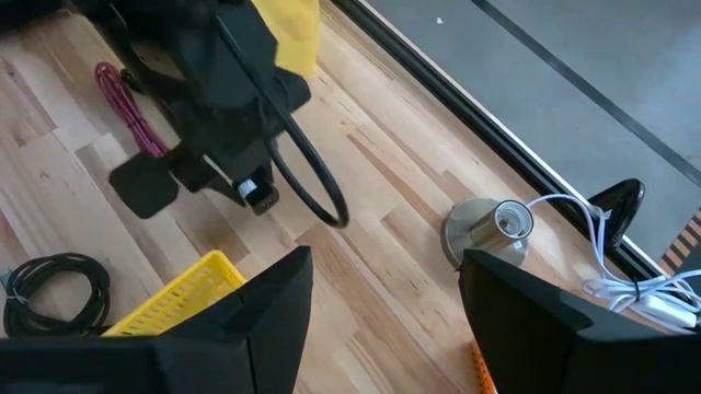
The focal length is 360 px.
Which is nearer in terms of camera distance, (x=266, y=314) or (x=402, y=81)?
(x=266, y=314)

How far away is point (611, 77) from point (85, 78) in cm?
217.7

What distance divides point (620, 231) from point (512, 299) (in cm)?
44.9

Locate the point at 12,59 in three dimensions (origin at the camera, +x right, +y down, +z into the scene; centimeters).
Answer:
(-45.0, -18.4, 46.2)

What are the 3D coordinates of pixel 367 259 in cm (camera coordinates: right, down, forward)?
(1.3, 6.9, 40.6)

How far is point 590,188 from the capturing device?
1.502 meters

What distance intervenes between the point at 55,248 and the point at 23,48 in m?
0.297

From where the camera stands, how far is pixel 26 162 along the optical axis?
410mm

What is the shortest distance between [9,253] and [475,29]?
2.022 meters

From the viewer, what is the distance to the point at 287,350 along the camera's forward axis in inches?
3.08

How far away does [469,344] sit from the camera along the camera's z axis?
381 millimetres

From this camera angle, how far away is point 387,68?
1.706 ft

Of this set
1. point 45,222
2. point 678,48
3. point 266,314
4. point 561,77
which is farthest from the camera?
point 678,48

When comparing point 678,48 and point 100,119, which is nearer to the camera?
point 100,119

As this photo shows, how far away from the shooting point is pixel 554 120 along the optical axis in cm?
164.3

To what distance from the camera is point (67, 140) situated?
426 millimetres

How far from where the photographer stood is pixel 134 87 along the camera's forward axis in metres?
0.455

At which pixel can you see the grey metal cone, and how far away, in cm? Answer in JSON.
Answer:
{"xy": [490, 228], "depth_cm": 36.9}

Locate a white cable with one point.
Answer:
(600, 238)
